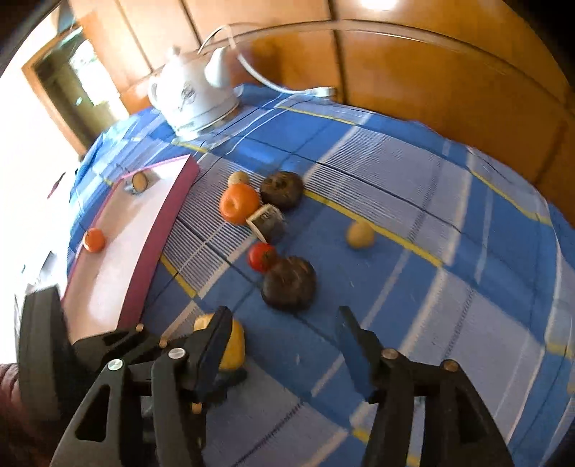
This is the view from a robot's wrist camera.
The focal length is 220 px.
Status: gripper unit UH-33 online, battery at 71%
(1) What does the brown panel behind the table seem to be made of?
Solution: Polished wood
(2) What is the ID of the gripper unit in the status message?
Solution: UH-33
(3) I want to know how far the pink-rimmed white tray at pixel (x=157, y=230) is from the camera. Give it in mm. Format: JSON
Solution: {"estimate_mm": 221}
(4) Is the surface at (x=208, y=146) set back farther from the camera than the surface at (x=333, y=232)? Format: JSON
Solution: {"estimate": true}
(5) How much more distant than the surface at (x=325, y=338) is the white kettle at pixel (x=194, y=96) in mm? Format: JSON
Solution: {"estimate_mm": 135}
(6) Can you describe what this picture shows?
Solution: A black robot gripper reaches over a table with a plaid covering, where several small round fruit-like items lie near a shallow container and a white kettle.
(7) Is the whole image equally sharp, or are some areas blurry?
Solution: Some areas are blurry, especially the upper left background.
